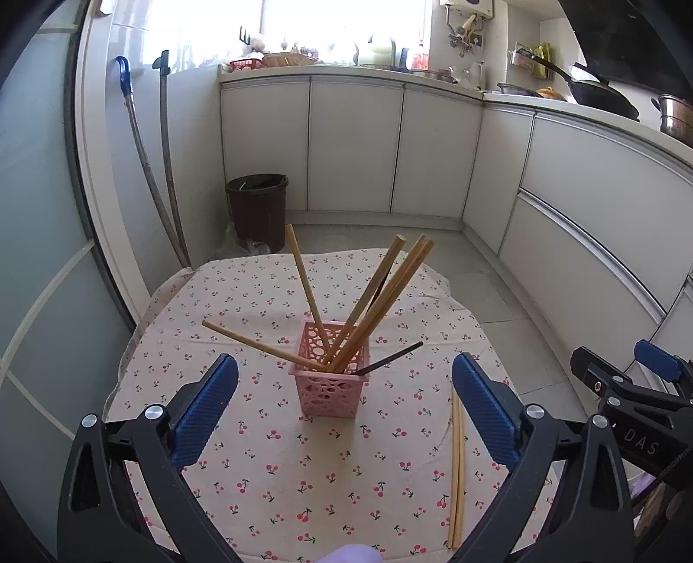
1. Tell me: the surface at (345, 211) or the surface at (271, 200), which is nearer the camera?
The surface at (271, 200) is closer to the camera.
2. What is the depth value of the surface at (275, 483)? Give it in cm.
About 22.3 cm.
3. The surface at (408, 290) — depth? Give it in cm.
Roughly 50.1 cm from the viewpoint.
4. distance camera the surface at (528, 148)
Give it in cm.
71.9 cm.
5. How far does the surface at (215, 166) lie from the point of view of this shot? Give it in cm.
The camera is 97.0 cm from the surface at (215, 166).
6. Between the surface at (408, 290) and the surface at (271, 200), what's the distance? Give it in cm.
67.2 cm or so.
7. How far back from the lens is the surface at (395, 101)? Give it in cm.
The depth is 94.5 cm.
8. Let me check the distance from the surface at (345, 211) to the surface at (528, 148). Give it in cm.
That's roughly 87.9 cm.
